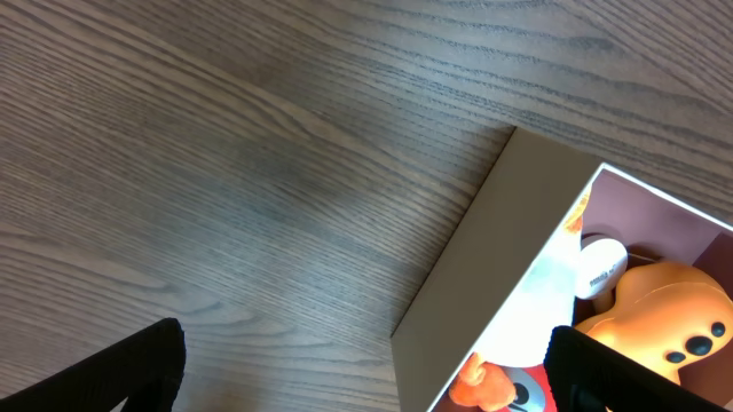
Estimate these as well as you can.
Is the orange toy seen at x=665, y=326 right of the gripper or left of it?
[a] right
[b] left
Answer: a
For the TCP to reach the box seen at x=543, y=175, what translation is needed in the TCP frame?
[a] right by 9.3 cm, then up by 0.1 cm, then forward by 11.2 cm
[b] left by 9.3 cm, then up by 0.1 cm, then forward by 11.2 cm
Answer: a
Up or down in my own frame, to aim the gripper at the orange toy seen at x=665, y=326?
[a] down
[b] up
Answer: a
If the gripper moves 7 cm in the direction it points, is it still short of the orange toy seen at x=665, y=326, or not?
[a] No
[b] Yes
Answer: b
